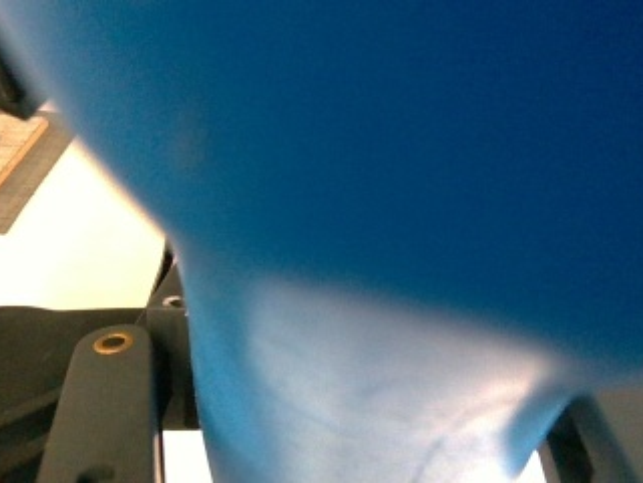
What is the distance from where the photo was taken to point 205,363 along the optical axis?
0.07m

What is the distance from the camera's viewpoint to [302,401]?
6.5 cm

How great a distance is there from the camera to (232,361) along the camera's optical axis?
0.215ft

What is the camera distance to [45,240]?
1.00 meters

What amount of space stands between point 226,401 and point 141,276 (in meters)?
0.97

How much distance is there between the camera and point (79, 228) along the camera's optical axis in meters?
1.04

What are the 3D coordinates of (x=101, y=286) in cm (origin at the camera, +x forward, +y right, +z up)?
(92.7, -48.7, -10.0)

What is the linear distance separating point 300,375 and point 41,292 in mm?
1033

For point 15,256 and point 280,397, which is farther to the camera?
point 15,256

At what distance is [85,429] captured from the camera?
0.187 ft

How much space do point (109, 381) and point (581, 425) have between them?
0.07 meters

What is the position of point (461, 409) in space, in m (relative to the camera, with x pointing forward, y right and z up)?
(0.064, 0.020, -0.024)

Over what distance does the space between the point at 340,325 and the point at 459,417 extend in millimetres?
24

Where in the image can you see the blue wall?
[424, 182]

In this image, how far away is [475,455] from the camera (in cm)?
7.0

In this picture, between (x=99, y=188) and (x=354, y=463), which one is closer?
(x=354, y=463)

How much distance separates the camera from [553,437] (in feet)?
0.23

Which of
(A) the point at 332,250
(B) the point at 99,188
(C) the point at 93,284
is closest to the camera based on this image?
(A) the point at 332,250
